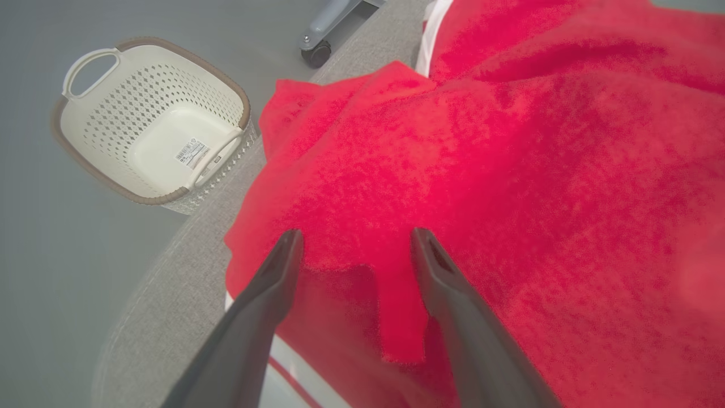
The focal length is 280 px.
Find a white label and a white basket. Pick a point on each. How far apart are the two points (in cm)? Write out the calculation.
White label: at (187, 153), depth ~ 56.0 cm
White basket: at (154, 129), depth ~ 56.0 cm
Offset in the image plane ~ 8.8 cm
Depth offset = 56.0 - 56.0 = 0.0 cm
Distance = sqrt(offset in the image plane**2 + depth offset**2) = sqrt(8.8**2 + 0.0**2) = 8.8 cm
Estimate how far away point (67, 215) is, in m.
0.587
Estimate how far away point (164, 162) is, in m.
0.544
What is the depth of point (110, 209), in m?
0.584
